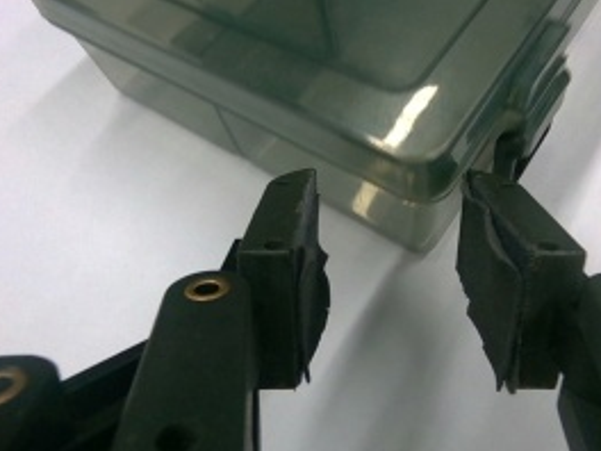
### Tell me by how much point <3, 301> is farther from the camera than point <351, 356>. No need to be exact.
It's 3 centimetres deeper.

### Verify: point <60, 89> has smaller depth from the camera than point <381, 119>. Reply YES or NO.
NO.

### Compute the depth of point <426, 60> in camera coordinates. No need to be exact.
The camera is 10 centimetres from point <426, 60>.

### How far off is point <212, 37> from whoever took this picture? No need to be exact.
About 12 centimetres from the camera.

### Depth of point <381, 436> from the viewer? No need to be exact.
About 11 centimetres.

